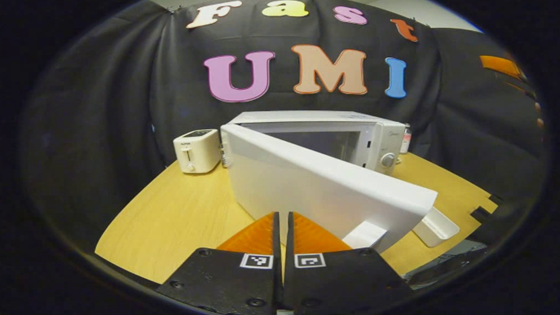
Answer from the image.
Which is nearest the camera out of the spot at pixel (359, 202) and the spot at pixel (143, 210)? The spot at pixel (359, 202).
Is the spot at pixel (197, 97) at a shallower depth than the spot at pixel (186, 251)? No.
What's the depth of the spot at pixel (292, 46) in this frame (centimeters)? 60.6 cm.
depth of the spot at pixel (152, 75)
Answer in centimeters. 59.6 cm.
